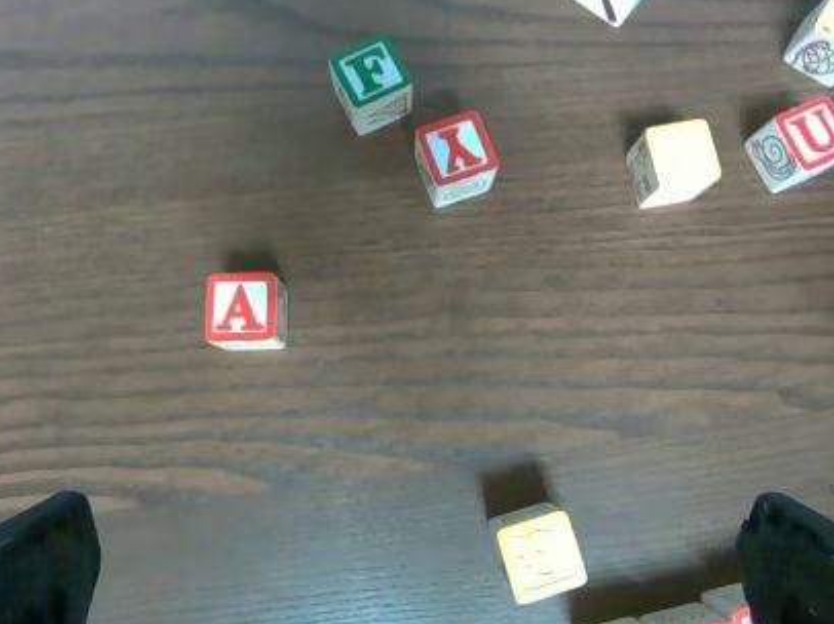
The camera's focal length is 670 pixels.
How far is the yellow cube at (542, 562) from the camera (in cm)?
25.9
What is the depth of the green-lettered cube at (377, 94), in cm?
31.1
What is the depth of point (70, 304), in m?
0.319
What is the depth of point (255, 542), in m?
0.299
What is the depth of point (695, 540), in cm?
30.2
